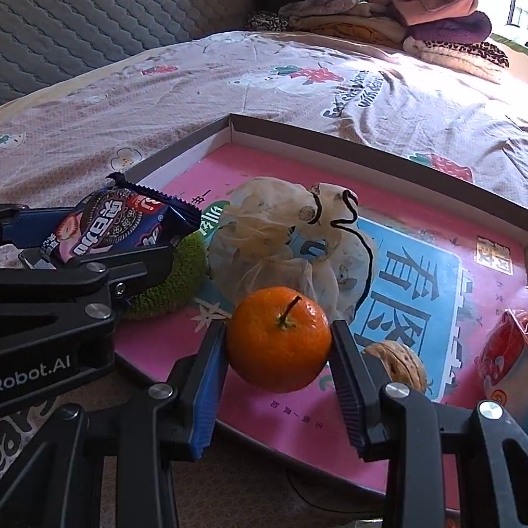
Prompt: Tell me whether the walnut at (403, 364) is left or right of the tied plastic bag at (293, 237) in the image.
Response: right

Prompt: Which way, closer to the camera or farther from it, must the tied plastic bag at (293, 237) be carried to arrive at the orange at (278, 340)?
Response: closer

Prompt: Hey, can you tell me if the orange at (278, 340) is narrower than 8 cm? Return a boolean.
Response: true

